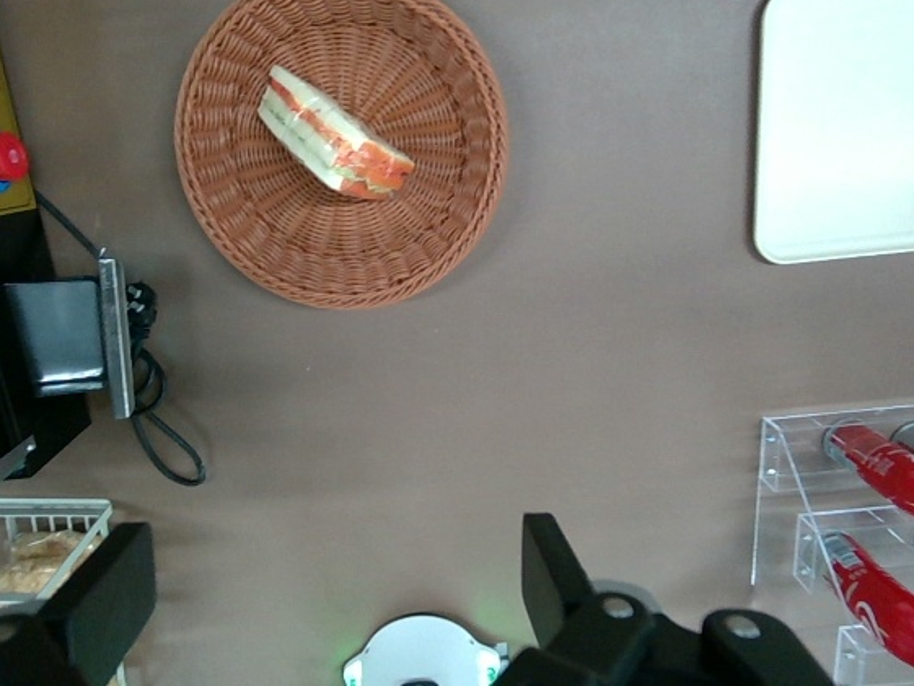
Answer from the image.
### Would making a life-size cutout of the sandwich as large as the basket seen at (429, 215) really is require scaling it up?
Yes.

### Suppose the sandwich and the basket seen at (429, 215) traded containers that were each made to measure. Which would end up not fitting, the sandwich or the basket seen at (429, 215)?
The basket.

